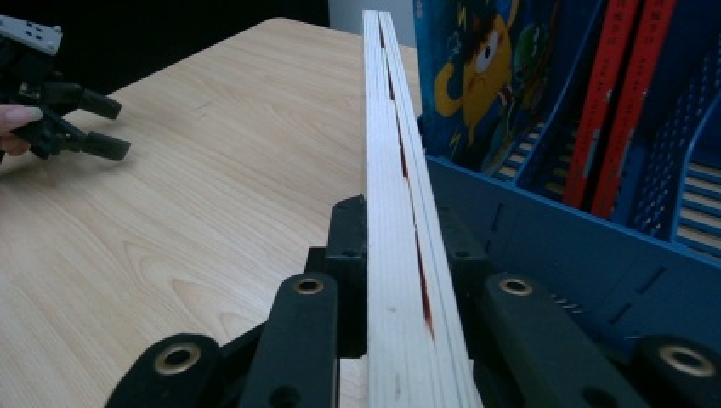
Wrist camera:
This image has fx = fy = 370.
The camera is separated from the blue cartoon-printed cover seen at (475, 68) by 254 mm.
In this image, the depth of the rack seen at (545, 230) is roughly 213 mm.
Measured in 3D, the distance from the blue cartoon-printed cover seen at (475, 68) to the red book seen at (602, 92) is 81 mm.
